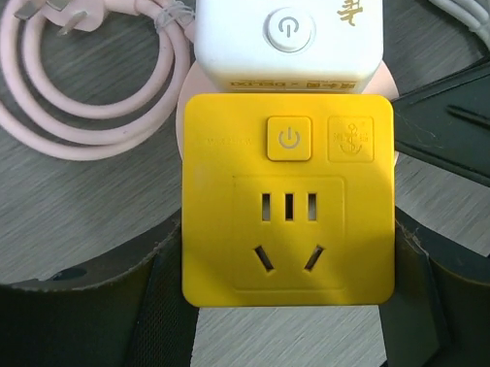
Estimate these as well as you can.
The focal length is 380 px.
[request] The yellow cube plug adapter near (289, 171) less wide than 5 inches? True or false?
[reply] true
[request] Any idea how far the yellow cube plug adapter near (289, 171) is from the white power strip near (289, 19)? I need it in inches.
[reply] about 1.7 inches
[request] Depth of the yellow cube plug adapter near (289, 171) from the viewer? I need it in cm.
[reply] about 10.5 centimeters
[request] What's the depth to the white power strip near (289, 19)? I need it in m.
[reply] about 0.106 meters
